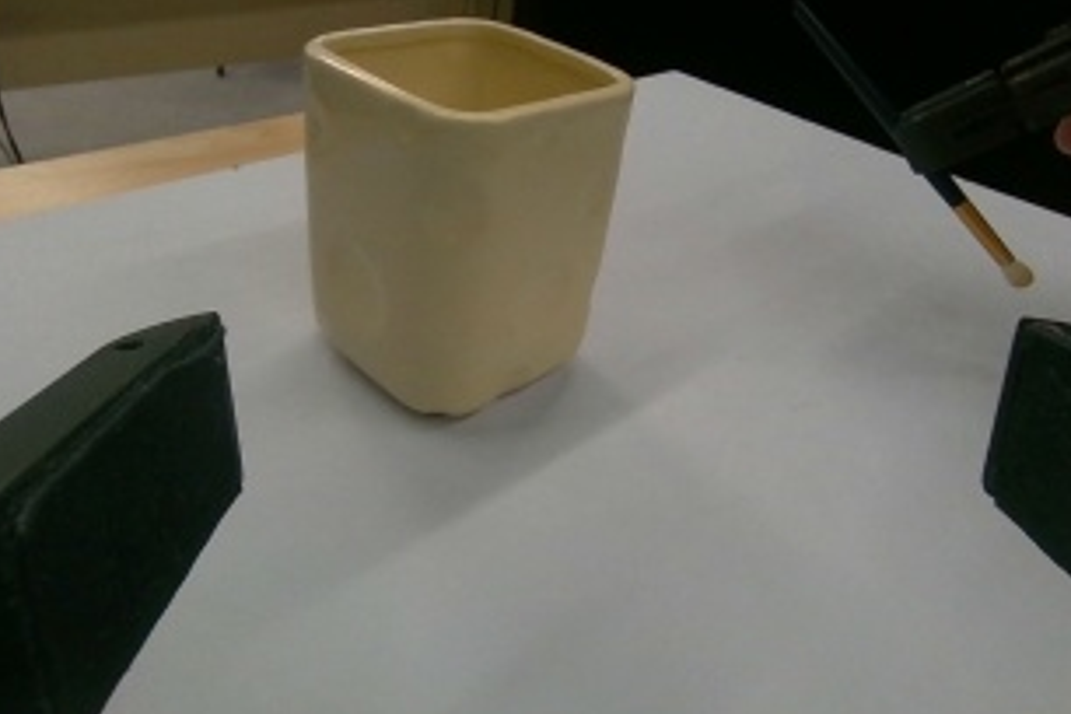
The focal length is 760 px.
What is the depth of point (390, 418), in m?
0.265
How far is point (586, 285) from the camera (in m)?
0.271
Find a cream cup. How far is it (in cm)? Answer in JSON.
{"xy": [467, 208], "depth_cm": 21.1}
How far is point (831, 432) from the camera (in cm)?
28.5
